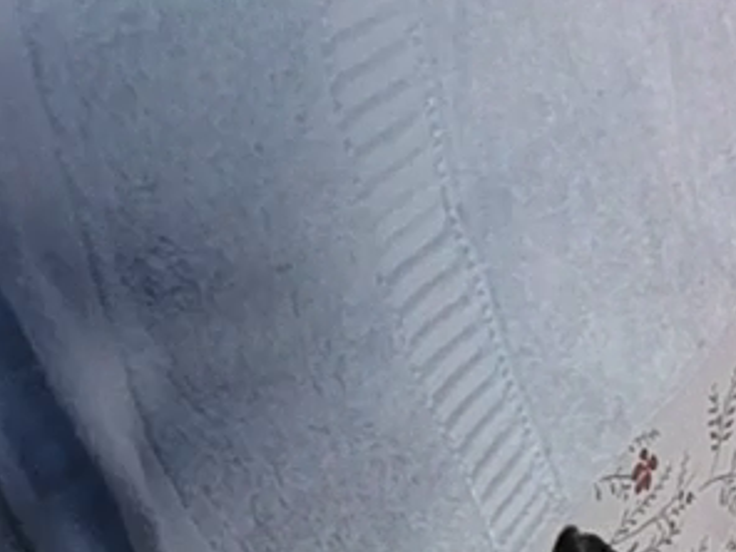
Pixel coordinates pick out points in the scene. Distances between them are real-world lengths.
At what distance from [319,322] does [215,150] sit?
0.107 ft

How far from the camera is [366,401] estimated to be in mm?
136

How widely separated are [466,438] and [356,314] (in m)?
0.037

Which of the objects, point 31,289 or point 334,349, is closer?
point 31,289

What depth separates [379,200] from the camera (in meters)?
0.135

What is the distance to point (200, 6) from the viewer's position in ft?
0.340

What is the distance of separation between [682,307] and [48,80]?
0.175 metres

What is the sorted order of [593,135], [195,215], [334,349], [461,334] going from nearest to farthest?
[195,215]
[334,349]
[461,334]
[593,135]

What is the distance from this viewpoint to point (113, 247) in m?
0.101

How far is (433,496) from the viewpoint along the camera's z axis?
146 millimetres

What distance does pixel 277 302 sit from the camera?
0.122m

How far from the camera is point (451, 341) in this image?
154 millimetres

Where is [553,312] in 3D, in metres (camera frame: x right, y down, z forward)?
(0.038, 0.008, 0.173)

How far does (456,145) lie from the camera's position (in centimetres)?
14.8

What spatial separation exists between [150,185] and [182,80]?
0.014 m

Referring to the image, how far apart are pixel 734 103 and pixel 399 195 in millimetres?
155

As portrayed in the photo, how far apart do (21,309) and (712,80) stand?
208mm

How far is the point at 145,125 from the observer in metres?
0.102

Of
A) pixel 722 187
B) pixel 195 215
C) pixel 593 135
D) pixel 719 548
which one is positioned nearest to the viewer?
pixel 195 215

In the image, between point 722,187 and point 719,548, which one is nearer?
point 722,187

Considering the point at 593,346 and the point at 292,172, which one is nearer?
the point at 292,172

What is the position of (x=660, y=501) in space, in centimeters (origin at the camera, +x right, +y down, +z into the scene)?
(8.9, 6.9, 24.3)

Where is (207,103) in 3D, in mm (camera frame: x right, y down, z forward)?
(-21, -22, 108)
